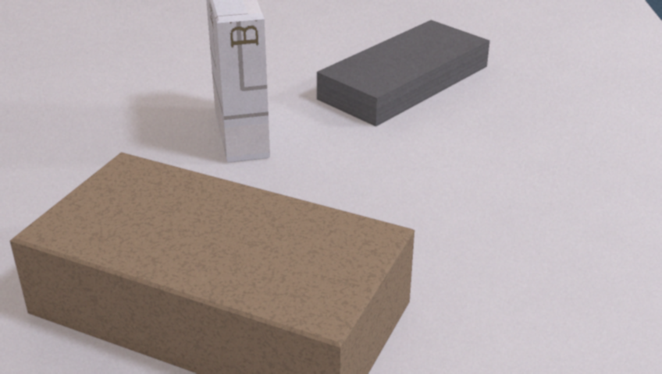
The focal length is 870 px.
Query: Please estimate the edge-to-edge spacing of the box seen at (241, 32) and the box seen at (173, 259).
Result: 4.5 cm
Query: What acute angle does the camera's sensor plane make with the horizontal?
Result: 56 degrees
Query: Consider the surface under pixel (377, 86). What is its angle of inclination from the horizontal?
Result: 0 degrees
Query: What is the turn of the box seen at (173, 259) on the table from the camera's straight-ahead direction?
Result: 66 degrees
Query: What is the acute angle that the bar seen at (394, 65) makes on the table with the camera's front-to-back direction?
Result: 44 degrees
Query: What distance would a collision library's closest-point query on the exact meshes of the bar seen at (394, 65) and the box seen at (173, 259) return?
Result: 9.5 cm
